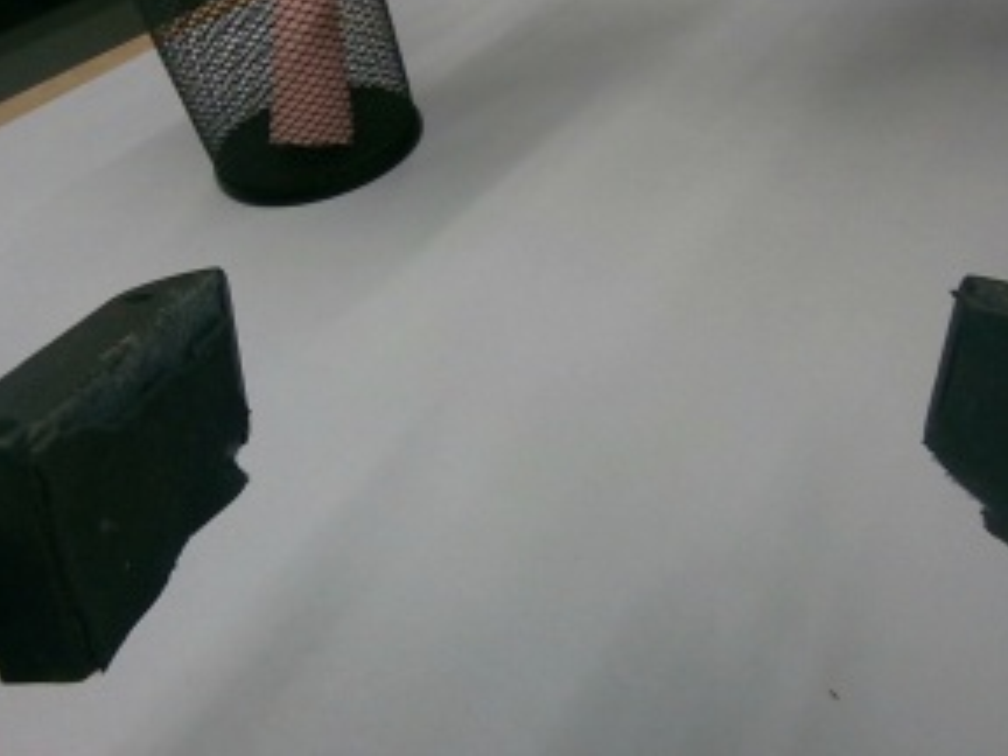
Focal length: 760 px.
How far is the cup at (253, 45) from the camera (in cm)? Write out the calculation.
Actual span ~ 7.8 cm
Edge pixels: (168, 69), (387, 9)
Span in the image = sqrt((387 - 168)**2 + (69 - 9)**2) = 227 px
Distance from the camera = focal length * actual span / span in the image = 760 * 7.8 / 227 = 26.1 cm
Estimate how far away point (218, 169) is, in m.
0.285
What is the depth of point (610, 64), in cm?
32.2
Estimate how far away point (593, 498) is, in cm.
16.5
